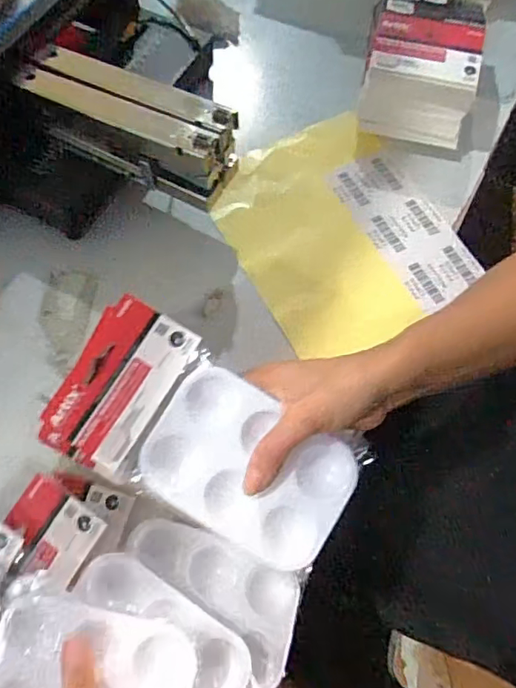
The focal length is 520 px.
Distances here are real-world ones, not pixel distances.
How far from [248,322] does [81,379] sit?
0.161m

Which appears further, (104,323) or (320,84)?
(320,84)

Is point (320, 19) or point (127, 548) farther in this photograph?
point (320, 19)

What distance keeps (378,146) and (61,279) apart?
1.109 ft

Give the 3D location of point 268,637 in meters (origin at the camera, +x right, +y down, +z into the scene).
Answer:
(0.006, 0.190, 0.355)

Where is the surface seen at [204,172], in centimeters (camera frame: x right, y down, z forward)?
(-4.2, -13.3, 39.5)

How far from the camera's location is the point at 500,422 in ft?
1.654

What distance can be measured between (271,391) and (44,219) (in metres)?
0.281

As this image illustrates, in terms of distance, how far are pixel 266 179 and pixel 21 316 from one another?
0.265m

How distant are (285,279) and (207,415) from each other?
185mm

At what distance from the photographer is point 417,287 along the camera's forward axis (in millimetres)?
477

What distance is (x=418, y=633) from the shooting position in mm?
508

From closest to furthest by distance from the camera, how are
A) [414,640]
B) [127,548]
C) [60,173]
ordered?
[127,548] < [60,173] < [414,640]

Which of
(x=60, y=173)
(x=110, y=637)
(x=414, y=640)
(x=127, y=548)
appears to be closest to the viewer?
(x=110, y=637)

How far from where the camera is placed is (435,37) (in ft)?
1.583

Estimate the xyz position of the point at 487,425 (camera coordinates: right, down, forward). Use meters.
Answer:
(0.216, 0.076, 0.508)

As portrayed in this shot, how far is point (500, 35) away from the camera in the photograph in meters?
0.595

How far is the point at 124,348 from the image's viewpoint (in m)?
0.343

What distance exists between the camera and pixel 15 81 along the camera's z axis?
41.2 cm

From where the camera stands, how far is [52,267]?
1.516 ft

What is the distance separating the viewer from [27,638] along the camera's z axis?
0.325 meters

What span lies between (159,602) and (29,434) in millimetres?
161
